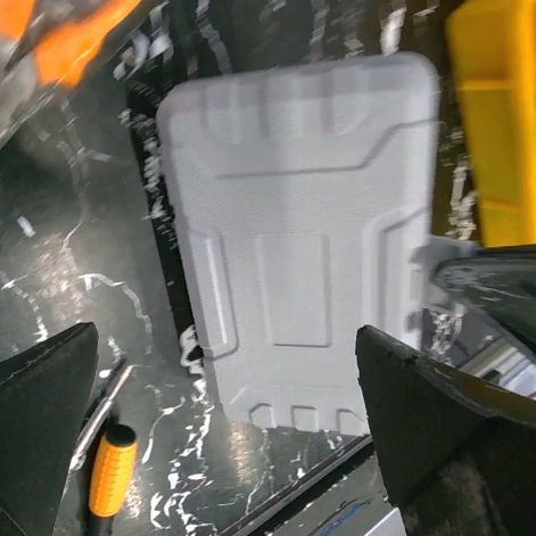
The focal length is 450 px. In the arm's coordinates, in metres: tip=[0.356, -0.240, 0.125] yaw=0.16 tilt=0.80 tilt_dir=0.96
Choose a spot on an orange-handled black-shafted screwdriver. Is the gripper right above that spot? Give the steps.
Orange-handled black-shafted screwdriver: at (112, 472)
Going straight down, the gripper lands at: (104, 259)
Offset right in the picture ≈ -0.011 m
Offset up in the picture ≈ -0.124 m
Picture right, in the arm's axes = (cos(yaw), sin(yaw)) = (cos(0.16), sin(0.16)) = (0.987, 0.159)
Picture up, in the arm's axes = (-sin(yaw), cos(yaw)) = (-0.159, 0.987)
Move = offset right × picture right + offset up × picture up = -0.011 × (0.987, 0.159) + (-0.124) × (-0.159, 0.987) = (0.009, -0.124) m
Target = tip + move = (0.356, -0.240) + (0.009, -0.124) = (0.365, -0.364) m
Length of the move = √(0.009² + (-0.124)²) = 0.124 m
Lined up (within 0.02 m)? 0.124 ≥ 0.02, so no
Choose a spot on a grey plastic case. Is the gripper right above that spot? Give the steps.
Grey plastic case: at (299, 167)
Going straight down, the gripper lands at: (104, 259)
Offset right in the picture ≈ 0.060 m
Offset up in the picture ≈ 0.050 m
Picture right, in the arm's axes = (cos(yaw), sin(yaw)) = (cos(0.16), sin(0.16)) = (0.987, 0.159)
Picture up, in the arm's axes = (-sin(yaw), cos(yaw)) = (-0.159, 0.987)
Move = offset right × picture right + offset up × picture up = 0.060 × (0.987, 0.159) + 0.050 × (-0.159, 0.987) = (0.051, 0.059) m
Target = tip + move = (0.356, -0.240) + (0.051, 0.059) = (0.407, -0.181) m
Length of the move = √(0.051² + 0.059²) = 0.078 m
Lined up (within 0.02 m)? 0.078 ≥ 0.02, so no
